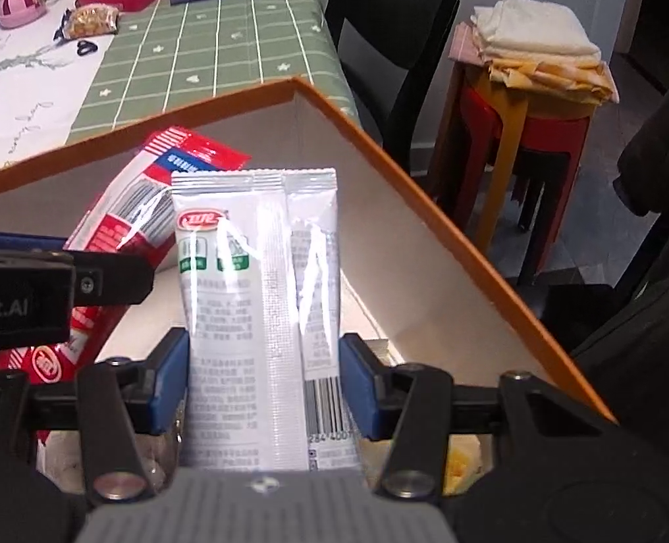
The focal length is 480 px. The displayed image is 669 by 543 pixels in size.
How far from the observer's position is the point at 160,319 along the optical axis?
28.9 centimetres

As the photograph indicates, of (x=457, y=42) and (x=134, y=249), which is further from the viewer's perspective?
(x=457, y=42)

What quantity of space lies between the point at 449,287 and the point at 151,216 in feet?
0.395

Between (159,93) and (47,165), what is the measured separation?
277 mm

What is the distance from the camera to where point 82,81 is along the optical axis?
0.487m

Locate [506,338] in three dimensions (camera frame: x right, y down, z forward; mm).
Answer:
(63, 25, 172)

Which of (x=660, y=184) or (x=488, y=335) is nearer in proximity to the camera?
(x=488, y=335)

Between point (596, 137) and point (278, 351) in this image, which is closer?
point (278, 351)

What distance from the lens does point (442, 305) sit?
0.208 metres

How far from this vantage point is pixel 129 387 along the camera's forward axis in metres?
0.095

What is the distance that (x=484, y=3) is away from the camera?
3.280 ft

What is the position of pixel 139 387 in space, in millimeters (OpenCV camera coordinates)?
(-40, 25, 95)

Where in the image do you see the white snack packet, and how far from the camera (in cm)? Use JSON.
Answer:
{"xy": [264, 309], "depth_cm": 14.6}

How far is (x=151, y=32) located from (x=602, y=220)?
1379mm

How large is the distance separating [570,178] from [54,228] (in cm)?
100.1

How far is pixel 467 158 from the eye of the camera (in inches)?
38.48

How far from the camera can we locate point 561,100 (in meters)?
0.800

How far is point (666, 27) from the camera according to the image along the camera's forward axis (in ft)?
7.246
